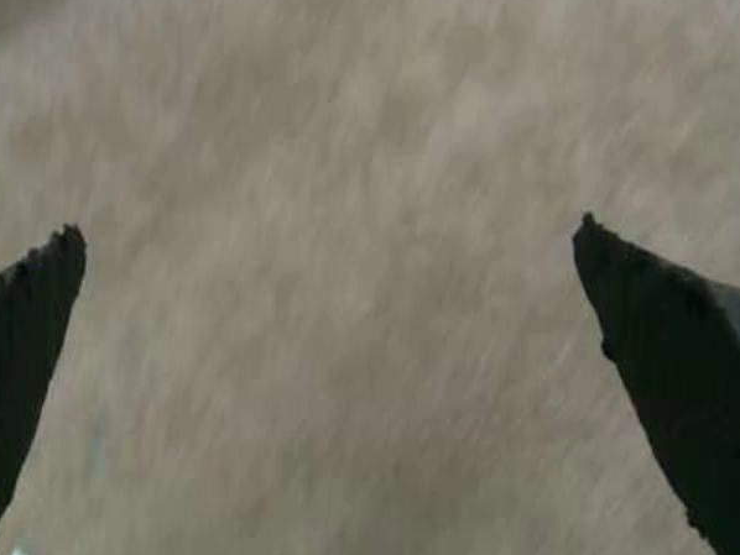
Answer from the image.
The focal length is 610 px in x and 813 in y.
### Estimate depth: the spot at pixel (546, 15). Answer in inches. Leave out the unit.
20.7

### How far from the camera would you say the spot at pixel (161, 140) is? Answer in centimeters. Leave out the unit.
46.0

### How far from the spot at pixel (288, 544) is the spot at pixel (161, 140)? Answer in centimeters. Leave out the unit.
25.1

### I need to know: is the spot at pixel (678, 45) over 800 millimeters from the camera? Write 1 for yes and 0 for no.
0

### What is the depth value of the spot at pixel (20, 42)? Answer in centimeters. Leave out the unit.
47.8

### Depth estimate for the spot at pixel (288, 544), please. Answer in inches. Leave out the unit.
14.6

